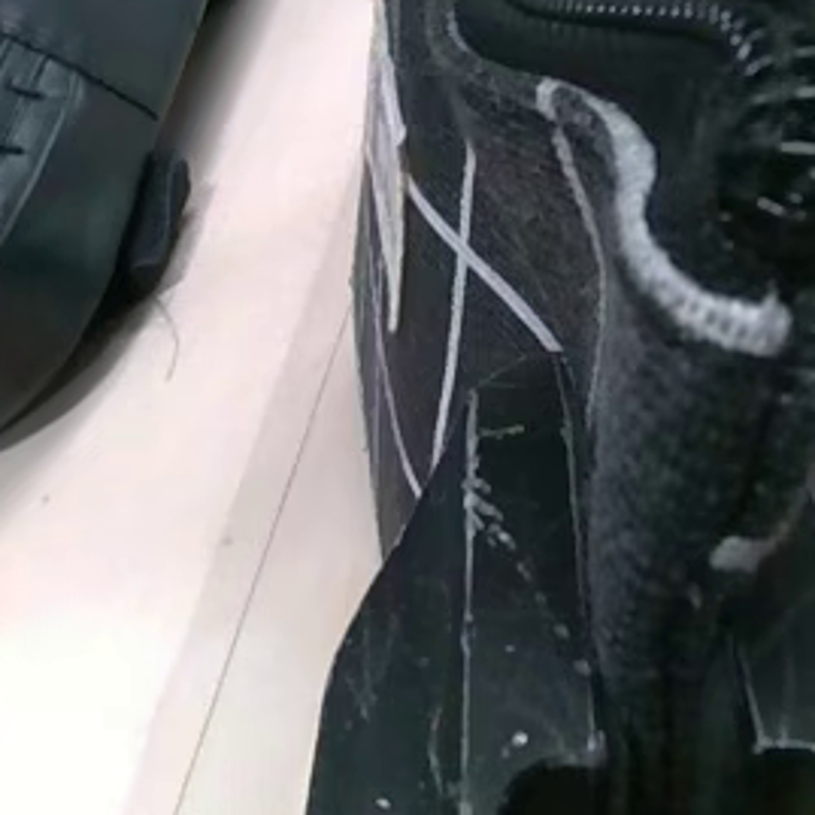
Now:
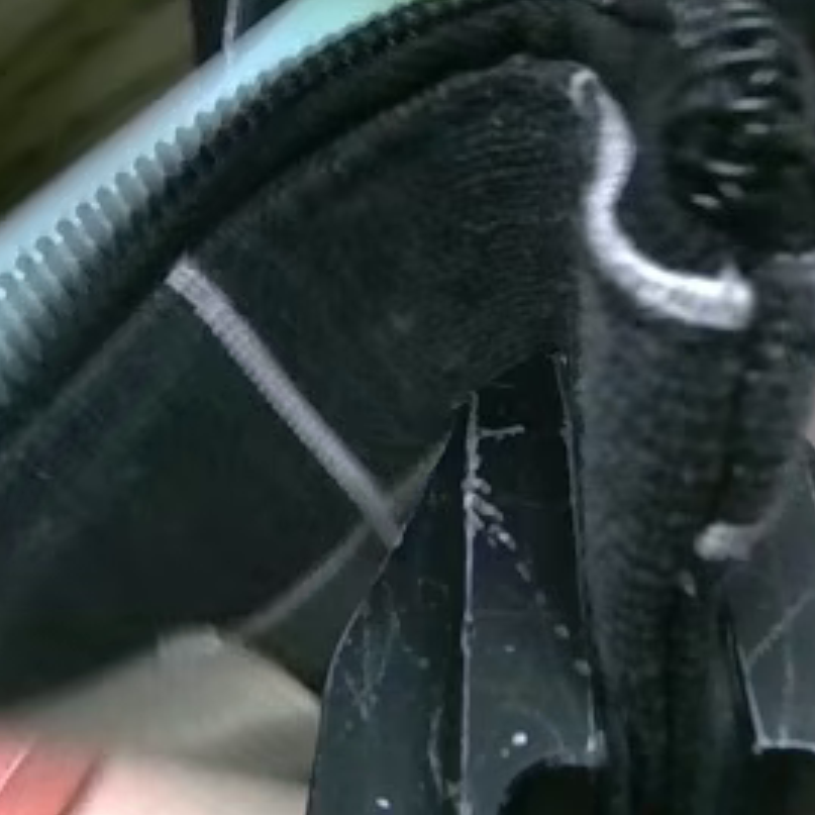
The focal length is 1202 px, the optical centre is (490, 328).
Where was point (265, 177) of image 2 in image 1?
moved
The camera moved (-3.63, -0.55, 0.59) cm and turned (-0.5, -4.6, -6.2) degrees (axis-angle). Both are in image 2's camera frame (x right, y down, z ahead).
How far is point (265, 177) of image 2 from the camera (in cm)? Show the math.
Match in image 1: it moved, so can't triangulate
Depth by eye ≈ 7.4 cm
